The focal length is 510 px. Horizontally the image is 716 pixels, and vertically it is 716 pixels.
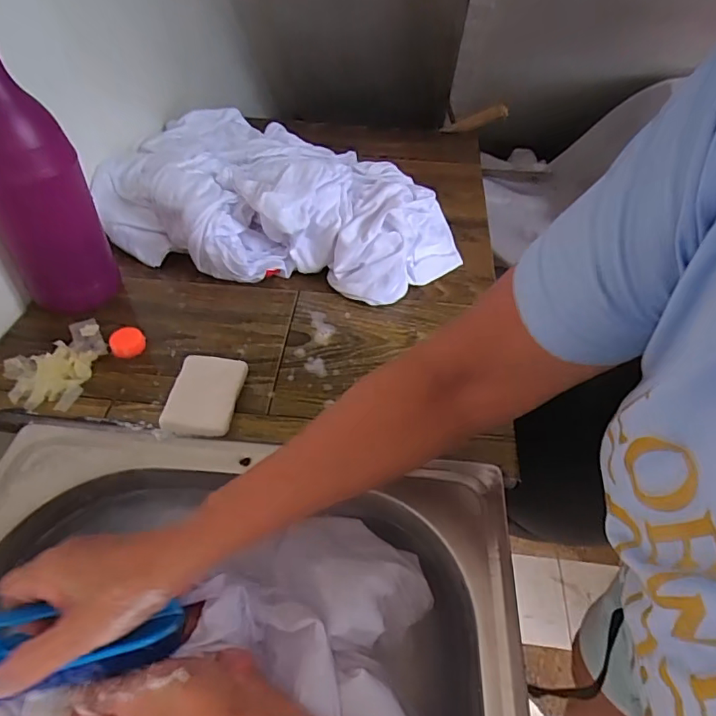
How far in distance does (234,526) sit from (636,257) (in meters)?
0.274

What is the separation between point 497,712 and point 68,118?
1844 millimetres

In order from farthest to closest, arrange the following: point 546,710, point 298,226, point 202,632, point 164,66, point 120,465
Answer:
point 164,66
point 546,710
point 298,226
point 120,465
point 202,632

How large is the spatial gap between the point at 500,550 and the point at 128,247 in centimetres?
50.6

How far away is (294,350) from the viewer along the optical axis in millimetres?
509

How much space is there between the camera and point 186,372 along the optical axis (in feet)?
1.507

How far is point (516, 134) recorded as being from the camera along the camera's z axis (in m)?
1.237

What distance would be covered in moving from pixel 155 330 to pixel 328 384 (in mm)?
191

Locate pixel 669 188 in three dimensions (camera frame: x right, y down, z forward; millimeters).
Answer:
(120, -65, 199)

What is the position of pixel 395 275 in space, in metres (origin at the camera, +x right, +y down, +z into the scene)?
(0.040, -0.089, 0.555)

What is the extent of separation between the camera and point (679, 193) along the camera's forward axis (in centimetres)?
19.5

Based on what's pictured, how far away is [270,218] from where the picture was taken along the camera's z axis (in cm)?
54.0

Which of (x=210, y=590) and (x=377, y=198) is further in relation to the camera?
(x=377, y=198)

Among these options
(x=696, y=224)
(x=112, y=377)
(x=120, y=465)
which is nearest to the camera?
(x=696, y=224)

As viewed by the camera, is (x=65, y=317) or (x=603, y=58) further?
(x=603, y=58)

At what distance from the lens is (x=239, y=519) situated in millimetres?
333

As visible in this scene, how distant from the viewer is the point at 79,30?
51.36 inches

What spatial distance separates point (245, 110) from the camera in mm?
1492

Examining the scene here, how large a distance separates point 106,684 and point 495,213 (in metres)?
1.071

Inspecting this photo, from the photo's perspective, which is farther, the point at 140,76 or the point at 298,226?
the point at 140,76

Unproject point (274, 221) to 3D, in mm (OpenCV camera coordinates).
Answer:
(-88, -144, 541)

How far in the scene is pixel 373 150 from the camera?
83.1cm

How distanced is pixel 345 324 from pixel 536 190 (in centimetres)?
81.6
